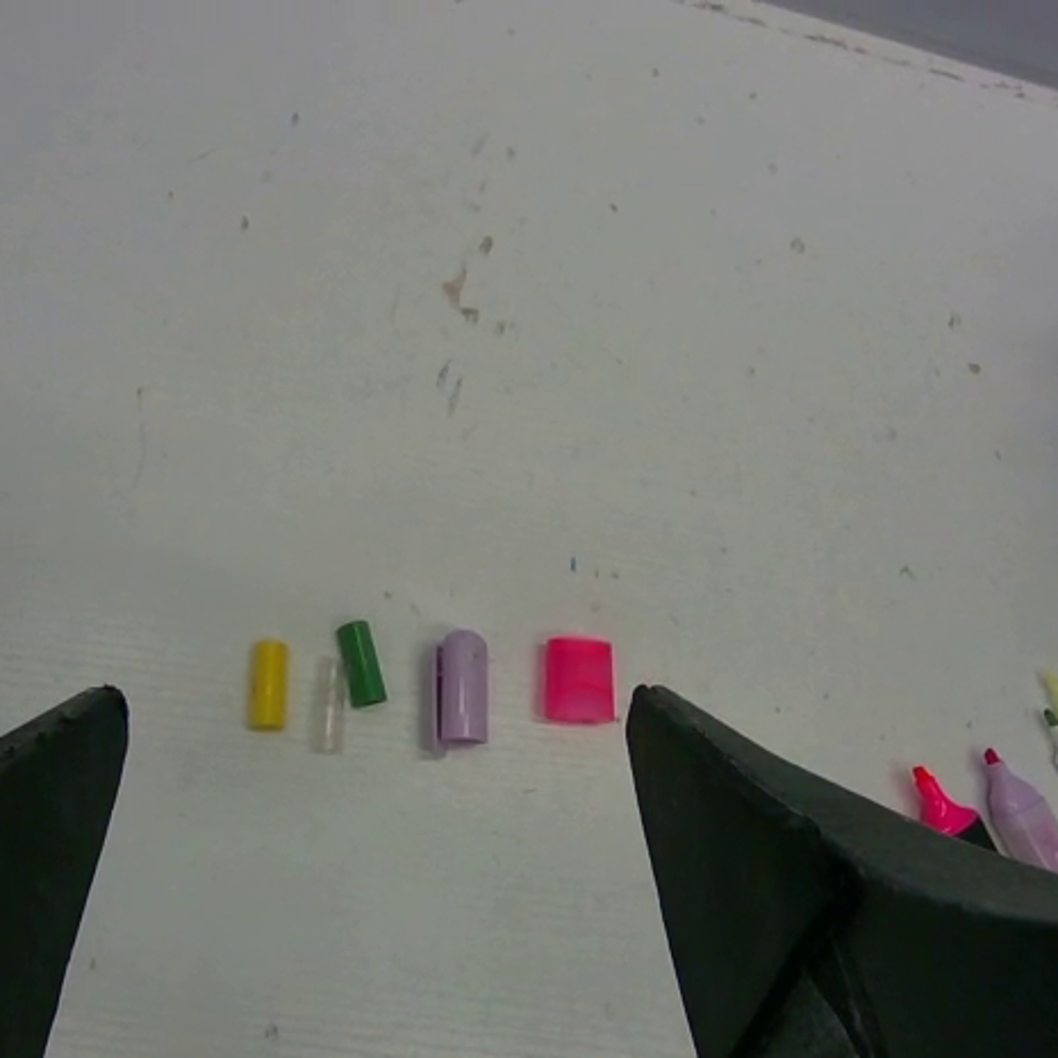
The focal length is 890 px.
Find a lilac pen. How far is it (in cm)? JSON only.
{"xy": [1031, 836], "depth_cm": 35.3}
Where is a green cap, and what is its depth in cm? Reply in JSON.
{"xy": [356, 638], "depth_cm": 32.4}
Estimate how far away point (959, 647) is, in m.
0.39
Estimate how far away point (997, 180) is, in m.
0.48
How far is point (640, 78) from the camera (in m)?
0.45
